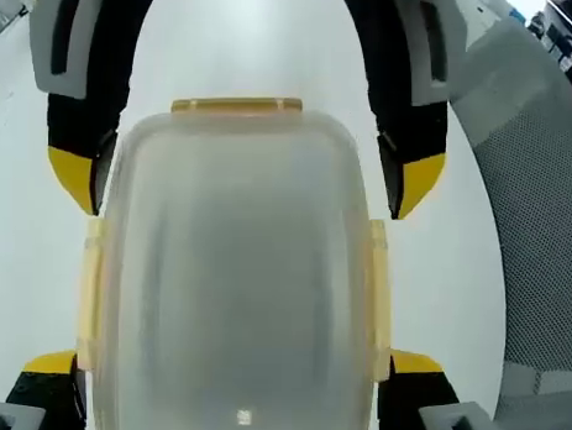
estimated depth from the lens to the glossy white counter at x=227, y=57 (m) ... 0.23
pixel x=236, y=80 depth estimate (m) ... 0.22
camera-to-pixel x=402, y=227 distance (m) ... 0.18
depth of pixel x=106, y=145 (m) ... 0.08
